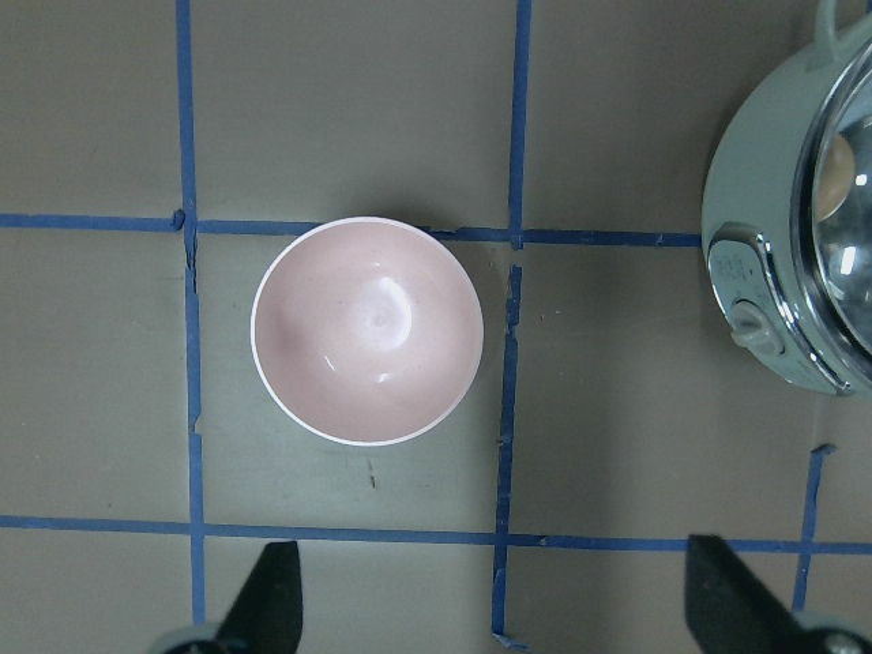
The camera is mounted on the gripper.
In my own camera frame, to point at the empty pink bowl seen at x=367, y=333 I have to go up.
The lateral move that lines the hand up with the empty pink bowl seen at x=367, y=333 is 6.7 cm to the left.
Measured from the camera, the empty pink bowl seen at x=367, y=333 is 46.8 cm away.
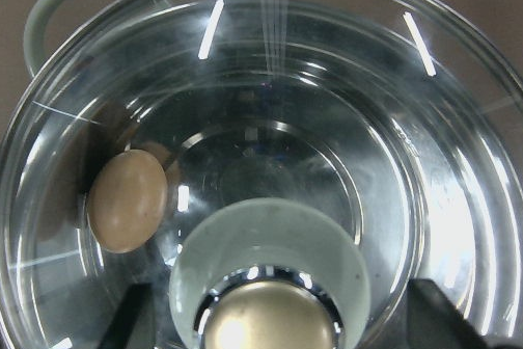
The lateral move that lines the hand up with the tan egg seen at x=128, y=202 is 7.3 cm to the left.
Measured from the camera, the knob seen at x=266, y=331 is 15.1 cm away.
